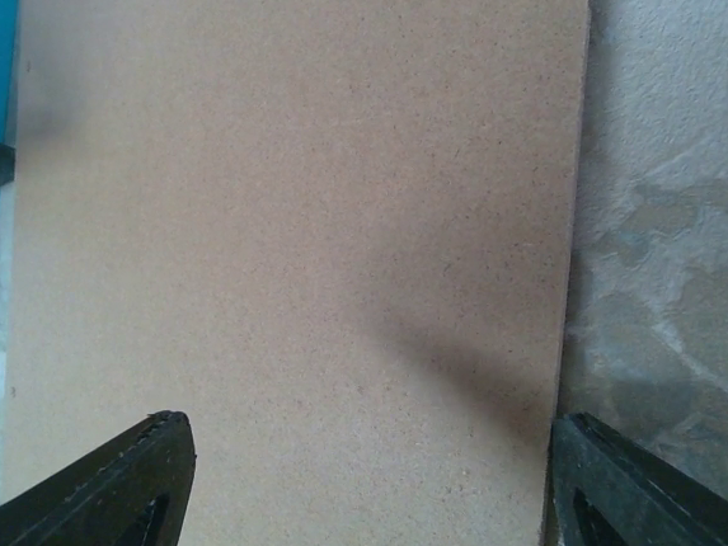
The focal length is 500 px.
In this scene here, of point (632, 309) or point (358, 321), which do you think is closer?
point (632, 309)

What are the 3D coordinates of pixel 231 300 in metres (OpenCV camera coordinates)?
(-0.040, 0.008, 0.151)

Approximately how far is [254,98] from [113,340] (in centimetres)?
11.7

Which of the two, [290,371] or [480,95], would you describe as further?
[290,371]

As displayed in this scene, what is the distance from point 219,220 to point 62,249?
0.407ft

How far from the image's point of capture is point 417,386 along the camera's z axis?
11.0 centimetres

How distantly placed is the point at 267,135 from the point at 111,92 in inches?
4.15

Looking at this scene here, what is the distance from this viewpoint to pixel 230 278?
0.15 m

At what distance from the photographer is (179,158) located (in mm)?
171

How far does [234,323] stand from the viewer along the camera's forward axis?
151 mm

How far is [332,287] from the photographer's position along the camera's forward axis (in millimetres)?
126

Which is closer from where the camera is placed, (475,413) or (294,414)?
(475,413)

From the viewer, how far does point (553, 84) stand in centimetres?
9.4

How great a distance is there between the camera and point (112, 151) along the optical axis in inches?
7.95

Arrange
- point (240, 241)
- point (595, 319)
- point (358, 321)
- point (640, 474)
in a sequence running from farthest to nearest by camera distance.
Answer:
point (240, 241)
point (358, 321)
point (595, 319)
point (640, 474)

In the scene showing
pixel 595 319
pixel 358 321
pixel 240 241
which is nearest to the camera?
pixel 595 319

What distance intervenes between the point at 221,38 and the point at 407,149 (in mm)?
87

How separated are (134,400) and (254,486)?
0.07m

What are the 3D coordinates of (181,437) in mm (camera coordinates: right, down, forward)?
(-33, 30, 91)

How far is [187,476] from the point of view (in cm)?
9.4

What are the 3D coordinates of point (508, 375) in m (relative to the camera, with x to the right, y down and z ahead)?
(0.029, 0.020, 0.098)

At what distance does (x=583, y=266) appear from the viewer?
0.09 meters

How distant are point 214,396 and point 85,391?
0.311 feet
